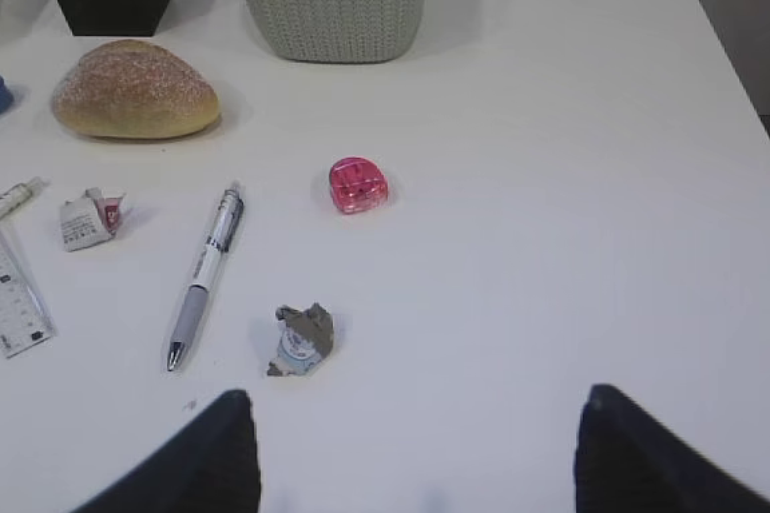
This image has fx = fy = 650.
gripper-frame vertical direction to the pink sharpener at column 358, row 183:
down
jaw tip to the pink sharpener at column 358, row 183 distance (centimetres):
34.0
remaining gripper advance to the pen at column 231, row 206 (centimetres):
32.5
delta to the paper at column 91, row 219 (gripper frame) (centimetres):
left by 20.0; down by 7.3; forward by 30.3
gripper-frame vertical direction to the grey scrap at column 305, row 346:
down
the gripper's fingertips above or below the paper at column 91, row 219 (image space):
below
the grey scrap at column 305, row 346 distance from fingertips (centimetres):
25.2
